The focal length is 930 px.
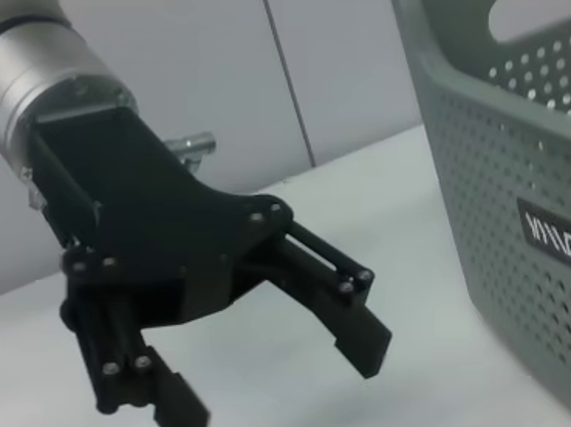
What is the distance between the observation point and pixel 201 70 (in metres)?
0.758

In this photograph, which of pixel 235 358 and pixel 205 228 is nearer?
pixel 205 228

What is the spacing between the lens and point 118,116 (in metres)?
0.392

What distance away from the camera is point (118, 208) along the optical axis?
35.4 cm

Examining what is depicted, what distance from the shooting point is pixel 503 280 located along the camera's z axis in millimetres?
436

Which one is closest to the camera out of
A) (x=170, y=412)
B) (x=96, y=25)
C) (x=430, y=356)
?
(x=170, y=412)

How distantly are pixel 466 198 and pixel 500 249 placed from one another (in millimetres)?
34

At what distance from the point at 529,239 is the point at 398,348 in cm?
14.5

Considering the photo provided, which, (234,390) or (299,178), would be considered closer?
(234,390)

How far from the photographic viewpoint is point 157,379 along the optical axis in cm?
34.3

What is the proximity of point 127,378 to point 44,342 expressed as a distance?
32.6 centimetres

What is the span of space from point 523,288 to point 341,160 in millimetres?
402

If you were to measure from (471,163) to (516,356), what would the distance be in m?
0.113

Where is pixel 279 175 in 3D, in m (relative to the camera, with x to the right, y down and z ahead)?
(-0.005, -0.033, 0.807)

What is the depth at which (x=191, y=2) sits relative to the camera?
73.7 centimetres

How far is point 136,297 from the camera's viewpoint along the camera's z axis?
0.353 metres

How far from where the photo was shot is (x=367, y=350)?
0.390 m

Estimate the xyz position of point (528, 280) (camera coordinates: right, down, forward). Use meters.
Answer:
(0.103, 0.029, 0.405)

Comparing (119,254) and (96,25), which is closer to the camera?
(119,254)

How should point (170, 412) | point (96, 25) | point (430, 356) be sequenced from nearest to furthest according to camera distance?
point (170, 412), point (430, 356), point (96, 25)

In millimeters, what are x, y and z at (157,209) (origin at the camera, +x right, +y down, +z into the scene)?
(-50, -2, 360)

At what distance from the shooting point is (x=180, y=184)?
370mm

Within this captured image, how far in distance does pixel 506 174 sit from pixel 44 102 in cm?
19.0
